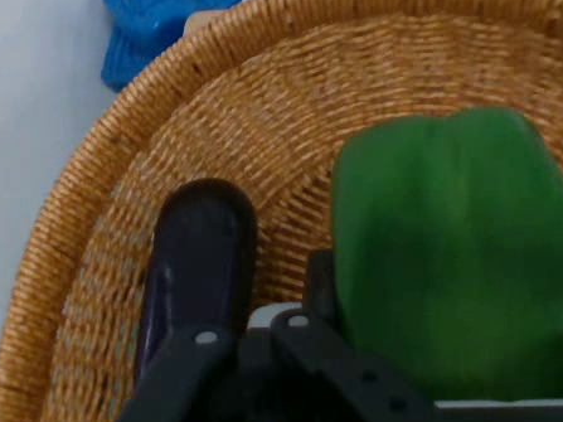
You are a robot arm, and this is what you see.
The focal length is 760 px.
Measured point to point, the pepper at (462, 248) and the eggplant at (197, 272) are 14 cm apart.
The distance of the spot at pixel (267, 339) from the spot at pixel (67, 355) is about 16 cm.
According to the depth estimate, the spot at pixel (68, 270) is 29 cm from the camera.
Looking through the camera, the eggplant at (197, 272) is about 28 cm away.
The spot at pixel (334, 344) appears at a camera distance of 13 cm.
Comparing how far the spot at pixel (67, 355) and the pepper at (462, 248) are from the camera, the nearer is the pepper at (462, 248).
